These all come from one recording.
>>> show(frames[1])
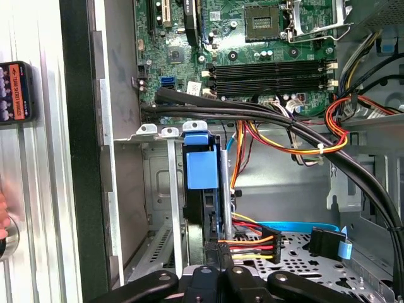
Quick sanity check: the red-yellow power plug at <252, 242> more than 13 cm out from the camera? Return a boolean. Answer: True
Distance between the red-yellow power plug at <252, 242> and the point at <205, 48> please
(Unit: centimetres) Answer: 23.8 cm.
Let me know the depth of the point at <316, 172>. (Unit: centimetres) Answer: 33.0 cm.
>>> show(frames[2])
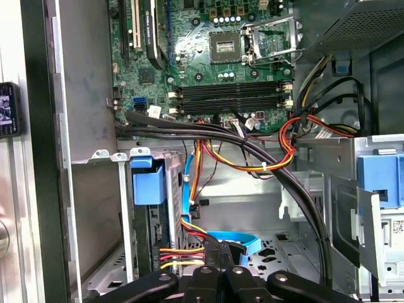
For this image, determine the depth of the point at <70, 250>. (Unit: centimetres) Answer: 20.3 cm.
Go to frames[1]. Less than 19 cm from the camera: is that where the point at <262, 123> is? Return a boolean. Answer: False
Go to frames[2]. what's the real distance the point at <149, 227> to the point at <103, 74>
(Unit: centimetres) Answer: 21.9 cm.
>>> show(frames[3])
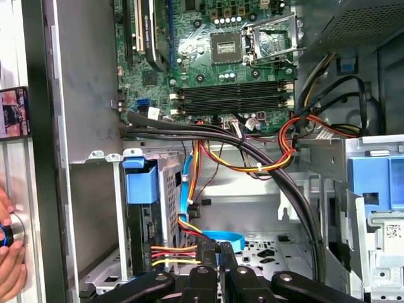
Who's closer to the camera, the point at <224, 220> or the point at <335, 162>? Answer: The point at <335, 162>.
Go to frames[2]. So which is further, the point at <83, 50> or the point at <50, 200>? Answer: The point at <83, 50>.
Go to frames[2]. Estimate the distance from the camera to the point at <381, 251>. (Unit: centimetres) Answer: 16.0 cm.
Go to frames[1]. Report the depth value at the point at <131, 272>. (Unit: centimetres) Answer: 21.4 cm.
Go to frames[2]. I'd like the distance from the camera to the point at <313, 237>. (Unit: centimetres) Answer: 29.3 cm.
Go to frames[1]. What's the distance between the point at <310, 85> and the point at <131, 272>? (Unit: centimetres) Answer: 28.2 cm.
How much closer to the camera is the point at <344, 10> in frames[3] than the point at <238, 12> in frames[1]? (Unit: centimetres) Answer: 10.5 cm.
